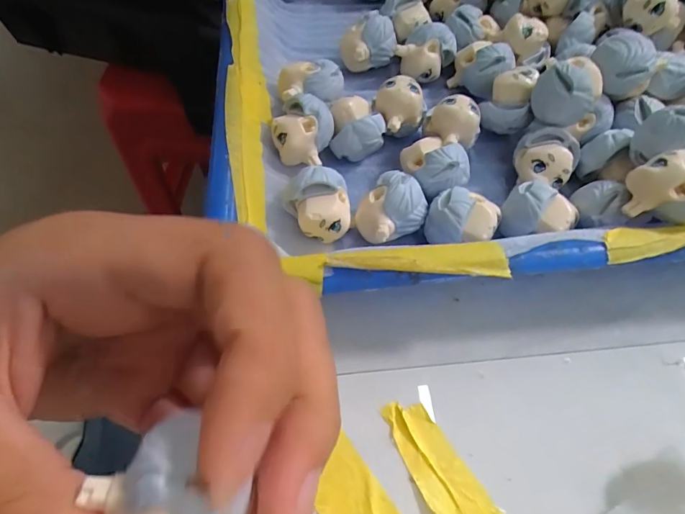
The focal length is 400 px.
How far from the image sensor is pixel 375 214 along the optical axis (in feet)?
0.481

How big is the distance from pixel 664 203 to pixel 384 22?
0.451ft

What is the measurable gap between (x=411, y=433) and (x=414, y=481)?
0.014 meters

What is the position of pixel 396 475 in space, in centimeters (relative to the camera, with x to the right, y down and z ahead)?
(1.7, 6.9, 12.7)

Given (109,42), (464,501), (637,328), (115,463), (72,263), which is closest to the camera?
(72,263)

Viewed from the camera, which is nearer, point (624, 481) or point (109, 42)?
point (624, 481)

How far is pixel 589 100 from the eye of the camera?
153 millimetres

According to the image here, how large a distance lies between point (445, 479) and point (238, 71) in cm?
16.9

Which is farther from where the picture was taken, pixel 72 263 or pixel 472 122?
pixel 472 122

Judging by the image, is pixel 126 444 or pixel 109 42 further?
pixel 109 42

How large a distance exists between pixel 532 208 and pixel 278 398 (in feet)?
0.379

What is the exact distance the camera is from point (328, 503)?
123mm

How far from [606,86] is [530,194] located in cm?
6.4

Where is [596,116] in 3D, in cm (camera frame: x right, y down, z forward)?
(10.5, -5.8, 16.7)

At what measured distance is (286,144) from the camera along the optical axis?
0.157 m

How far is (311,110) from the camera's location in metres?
0.156

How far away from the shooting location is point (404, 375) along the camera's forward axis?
0.142 meters

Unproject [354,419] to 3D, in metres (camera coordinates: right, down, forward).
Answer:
(0.004, 0.054, 0.136)

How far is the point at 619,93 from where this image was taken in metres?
0.168

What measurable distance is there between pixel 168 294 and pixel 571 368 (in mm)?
138

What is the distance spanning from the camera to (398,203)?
5.67 inches

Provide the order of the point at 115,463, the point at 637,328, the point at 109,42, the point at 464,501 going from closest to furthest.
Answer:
the point at 464,501 → the point at 637,328 → the point at 115,463 → the point at 109,42

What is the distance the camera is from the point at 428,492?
125 mm
